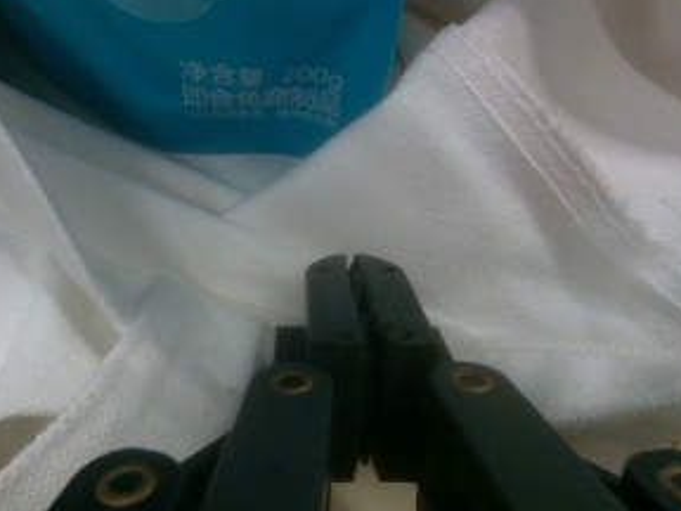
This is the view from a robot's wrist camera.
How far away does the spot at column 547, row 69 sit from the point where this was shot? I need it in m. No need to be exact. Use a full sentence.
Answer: The spot at column 547, row 69 appears at a camera distance of 0.19 m.
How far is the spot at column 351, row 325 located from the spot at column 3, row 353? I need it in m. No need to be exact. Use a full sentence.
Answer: In the real scene, the spot at column 351, row 325 and the spot at column 3, row 353 are separated by 0.12 m, point to point.
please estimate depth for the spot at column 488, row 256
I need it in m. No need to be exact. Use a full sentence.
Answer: The spot at column 488, row 256 sits 0.17 m from the camera.
